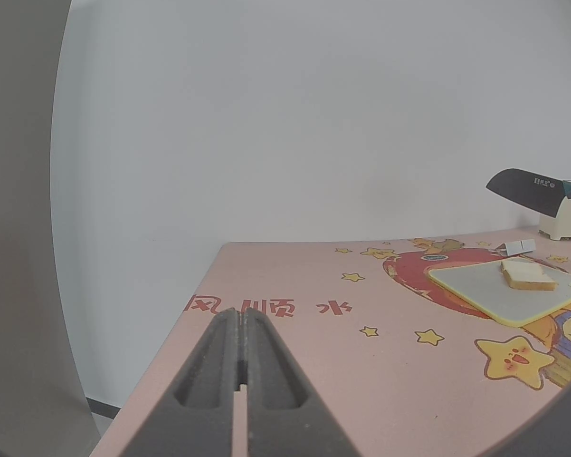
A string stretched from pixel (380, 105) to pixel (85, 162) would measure 79.1 centimetres.
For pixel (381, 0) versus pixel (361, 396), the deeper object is pixel (381, 0).
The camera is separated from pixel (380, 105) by 58.1 centimetres.
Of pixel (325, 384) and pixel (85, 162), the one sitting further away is pixel (85, 162).
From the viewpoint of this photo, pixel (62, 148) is 48.1 centimetres away.
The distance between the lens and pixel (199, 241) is 57.5 centimetres.
